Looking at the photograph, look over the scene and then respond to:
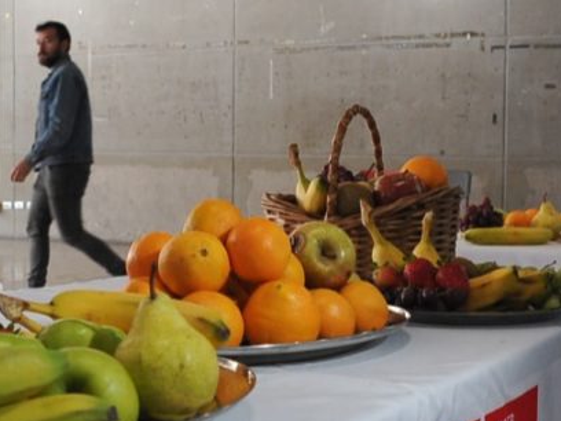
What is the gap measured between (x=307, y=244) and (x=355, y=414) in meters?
0.38

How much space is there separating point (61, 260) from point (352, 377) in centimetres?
777

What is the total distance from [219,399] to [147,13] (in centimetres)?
912

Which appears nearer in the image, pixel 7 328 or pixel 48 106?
pixel 7 328

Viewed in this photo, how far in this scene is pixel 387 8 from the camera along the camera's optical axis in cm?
909

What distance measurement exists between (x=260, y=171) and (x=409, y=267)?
7.90 meters

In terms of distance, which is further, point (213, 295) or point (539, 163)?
point (539, 163)

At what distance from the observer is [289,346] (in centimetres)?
130

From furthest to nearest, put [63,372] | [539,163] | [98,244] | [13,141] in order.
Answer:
[13,141]
[539,163]
[98,244]
[63,372]

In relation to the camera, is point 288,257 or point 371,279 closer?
point 288,257

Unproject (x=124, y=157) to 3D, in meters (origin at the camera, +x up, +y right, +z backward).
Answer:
(0.46, -1.36, -10.06)

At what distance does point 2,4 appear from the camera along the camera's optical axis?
411 inches

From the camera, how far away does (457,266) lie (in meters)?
1.69

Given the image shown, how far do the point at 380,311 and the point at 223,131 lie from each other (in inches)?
326

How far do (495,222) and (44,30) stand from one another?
11.0ft

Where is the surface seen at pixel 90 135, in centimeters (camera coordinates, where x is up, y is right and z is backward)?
(40, -102, -615)

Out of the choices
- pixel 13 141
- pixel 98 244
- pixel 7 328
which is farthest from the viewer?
pixel 13 141

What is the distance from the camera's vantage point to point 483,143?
8.85 m

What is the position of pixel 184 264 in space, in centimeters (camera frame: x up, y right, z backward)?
(-6, -11, -130)

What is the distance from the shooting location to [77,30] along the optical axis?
10.1m

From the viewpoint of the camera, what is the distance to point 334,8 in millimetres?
9265

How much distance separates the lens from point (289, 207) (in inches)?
85.2

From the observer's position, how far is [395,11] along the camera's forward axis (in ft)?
29.7
